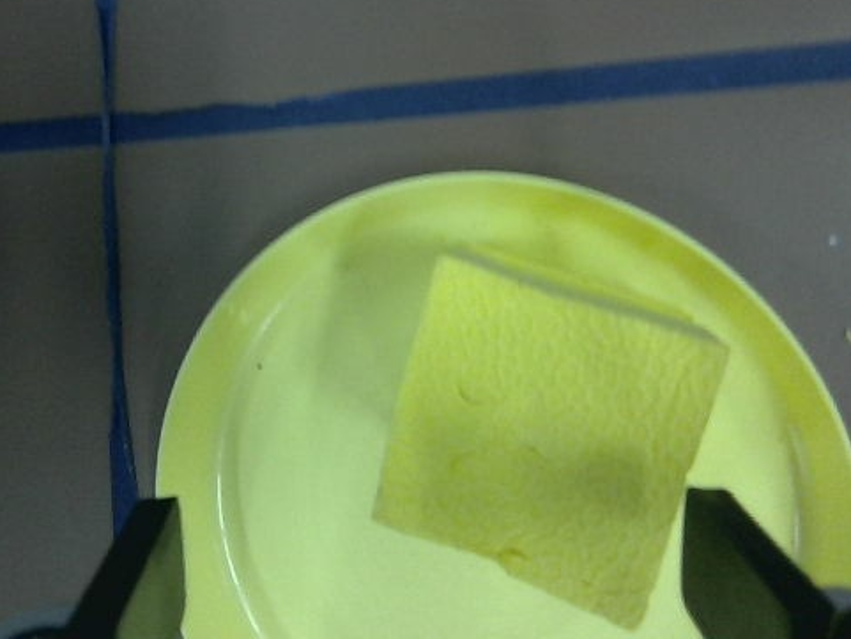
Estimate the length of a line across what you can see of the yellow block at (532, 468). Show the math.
True span ≈ 6.1 cm
Endpoints: (502, 566), (585, 301)
Span in the image = sqrt((585 - 502)^2 + (566 - 301)^2) = 278 px
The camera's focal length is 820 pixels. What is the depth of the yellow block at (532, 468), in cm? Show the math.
Depth = focal length * true span / span in the image = 820 * 6.1 / 278 = 18.0 cm
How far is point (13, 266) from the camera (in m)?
0.28
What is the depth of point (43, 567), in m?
0.28
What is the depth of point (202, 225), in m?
0.26
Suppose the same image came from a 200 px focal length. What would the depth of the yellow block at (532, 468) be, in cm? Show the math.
Depth = focal length * true span / span in the image = 200 * 6.1 / 278 = 4.4 cm
